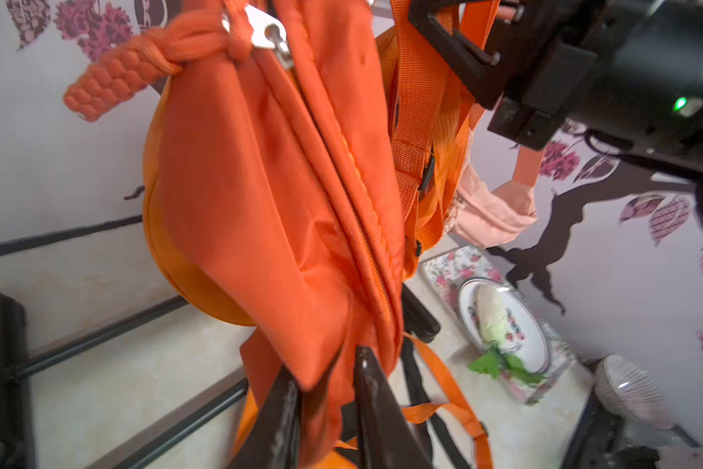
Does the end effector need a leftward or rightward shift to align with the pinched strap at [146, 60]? Left.
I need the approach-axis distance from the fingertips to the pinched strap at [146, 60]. Approximately 3 cm.
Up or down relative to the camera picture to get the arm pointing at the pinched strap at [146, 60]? Up.
